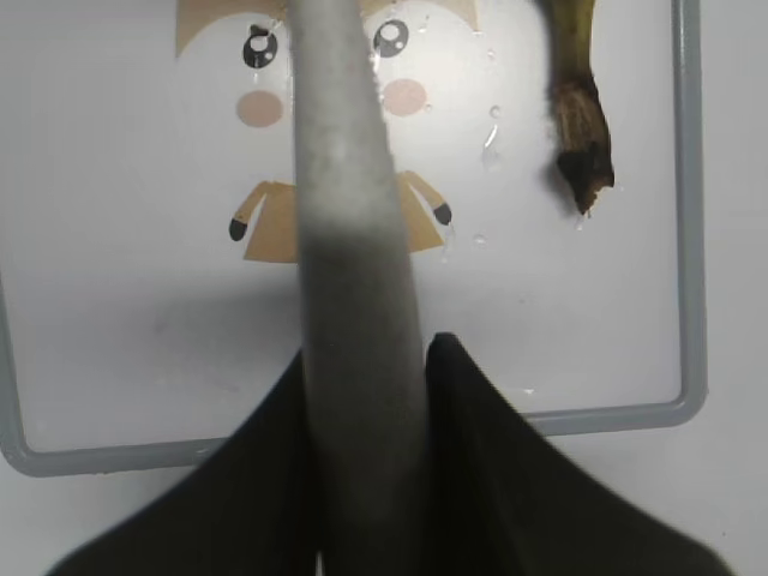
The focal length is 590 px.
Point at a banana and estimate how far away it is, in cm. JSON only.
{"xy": [585, 165], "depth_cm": 16.4}
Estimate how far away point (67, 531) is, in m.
0.20
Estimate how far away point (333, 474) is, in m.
0.09
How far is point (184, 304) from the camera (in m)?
0.19
